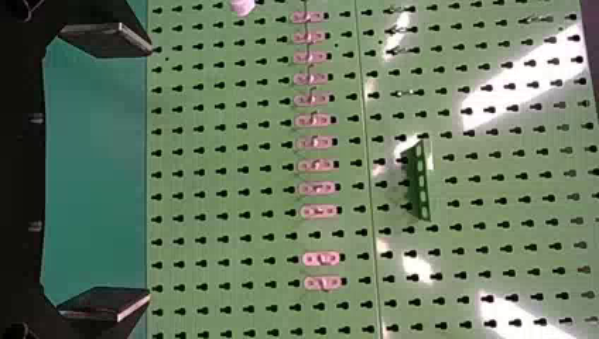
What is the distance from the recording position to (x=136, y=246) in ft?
2.12

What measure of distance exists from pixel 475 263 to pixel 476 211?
0.11 meters

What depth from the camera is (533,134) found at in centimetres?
65.1

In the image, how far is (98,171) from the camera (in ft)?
1.82

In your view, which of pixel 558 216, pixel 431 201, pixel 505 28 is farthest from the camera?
pixel 505 28

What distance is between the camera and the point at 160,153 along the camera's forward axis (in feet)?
2.31

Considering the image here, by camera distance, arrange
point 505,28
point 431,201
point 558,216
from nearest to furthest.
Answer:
point 431,201
point 558,216
point 505,28

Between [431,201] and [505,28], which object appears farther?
[505,28]

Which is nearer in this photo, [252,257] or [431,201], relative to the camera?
[431,201]

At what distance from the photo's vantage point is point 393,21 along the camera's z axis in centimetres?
69.4

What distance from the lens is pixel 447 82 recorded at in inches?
26.52

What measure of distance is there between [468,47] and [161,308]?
0.89 metres

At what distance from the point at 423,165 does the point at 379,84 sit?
211 millimetres

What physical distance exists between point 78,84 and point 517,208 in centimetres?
87.9

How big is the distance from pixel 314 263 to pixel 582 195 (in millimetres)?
582

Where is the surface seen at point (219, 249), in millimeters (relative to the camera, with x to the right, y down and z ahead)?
(-177, 168, 663)

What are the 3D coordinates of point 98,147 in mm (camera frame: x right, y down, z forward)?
(-374, -46, 557)

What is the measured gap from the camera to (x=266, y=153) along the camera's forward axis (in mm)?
678

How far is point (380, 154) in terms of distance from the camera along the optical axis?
2.182ft

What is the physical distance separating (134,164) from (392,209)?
562 millimetres

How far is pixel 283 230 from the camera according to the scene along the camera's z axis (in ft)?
2.16

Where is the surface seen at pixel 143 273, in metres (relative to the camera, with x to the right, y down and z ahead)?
(-0.343, 0.220, 0.659)

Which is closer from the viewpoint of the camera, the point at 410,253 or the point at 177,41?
the point at 410,253
